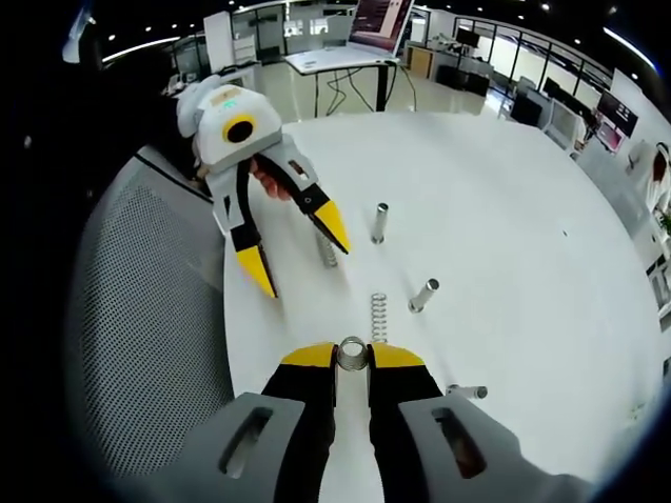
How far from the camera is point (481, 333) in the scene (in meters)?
0.199

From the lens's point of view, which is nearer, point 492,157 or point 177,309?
point 177,309

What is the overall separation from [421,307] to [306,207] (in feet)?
0.501

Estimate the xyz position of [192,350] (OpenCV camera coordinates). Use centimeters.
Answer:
(-15.6, 10.8, 18.8)

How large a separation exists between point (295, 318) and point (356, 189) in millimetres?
210

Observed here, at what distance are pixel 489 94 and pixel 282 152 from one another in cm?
567.5

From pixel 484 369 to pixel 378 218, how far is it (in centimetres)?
20.8

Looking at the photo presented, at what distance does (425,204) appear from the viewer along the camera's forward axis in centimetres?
31.0

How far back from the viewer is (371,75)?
2.996 meters

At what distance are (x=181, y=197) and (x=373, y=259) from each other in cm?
27.0

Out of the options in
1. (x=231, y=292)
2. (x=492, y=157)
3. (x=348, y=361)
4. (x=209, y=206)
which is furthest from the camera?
(x=492, y=157)

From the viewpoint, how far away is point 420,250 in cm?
26.5

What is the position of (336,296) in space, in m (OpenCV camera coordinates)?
(0.001, 0.048, 0.238)

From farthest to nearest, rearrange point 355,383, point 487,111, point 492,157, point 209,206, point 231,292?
point 487,111
point 492,157
point 209,206
point 231,292
point 355,383

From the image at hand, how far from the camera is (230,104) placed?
12.5 centimetres

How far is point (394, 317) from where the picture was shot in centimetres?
22.1

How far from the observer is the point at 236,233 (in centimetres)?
18.1

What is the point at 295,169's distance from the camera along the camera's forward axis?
197 millimetres

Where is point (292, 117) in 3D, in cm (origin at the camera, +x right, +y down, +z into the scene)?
(-49.8, -149.7, 214.4)

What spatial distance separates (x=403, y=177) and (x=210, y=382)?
0.403 meters

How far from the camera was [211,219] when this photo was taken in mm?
299

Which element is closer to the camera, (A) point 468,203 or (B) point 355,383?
(B) point 355,383

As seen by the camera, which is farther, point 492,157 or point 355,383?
point 492,157
